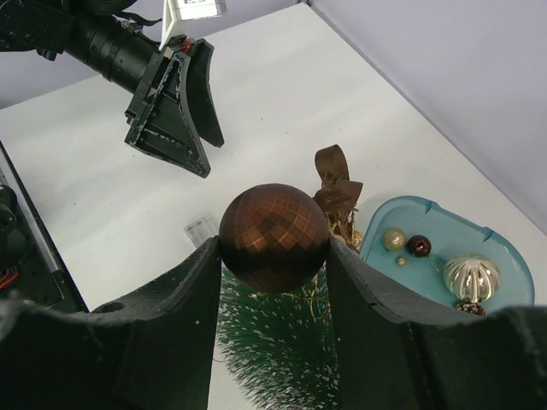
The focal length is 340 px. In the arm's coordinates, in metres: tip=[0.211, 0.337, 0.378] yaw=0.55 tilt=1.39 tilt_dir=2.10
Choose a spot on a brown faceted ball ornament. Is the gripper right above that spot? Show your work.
Brown faceted ball ornament: pixel (274, 228)
Spot straight below the gripper: (274, 244)
Offset right in the image ≈ -0.003 m
Offset up in the image ≈ -0.001 m
Image right, in the arm's axes = (cos(yaw), sin(yaw)) = (cos(0.55), sin(0.55)) = (0.853, 0.523)
Image up, in the arm's axes = (-sin(yaw), cos(yaw)) = (-0.523, 0.853)
Move = offset right * image right + offset up * image up = -0.003 * (0.853, 0.523) + (-0.001) * (-0.523, 0.853) = (-0.002, -0.002) m
Target = tip + move = (0.211, 0.337) + (-0.002, -0.002) = (0.209, 0.335) m
Distance to move = sqrt((-0.002)^2 + (-0.002)^2) = 0.003 m
Lined up (within 0.02 m)? 0.003 < 0.02, so yes
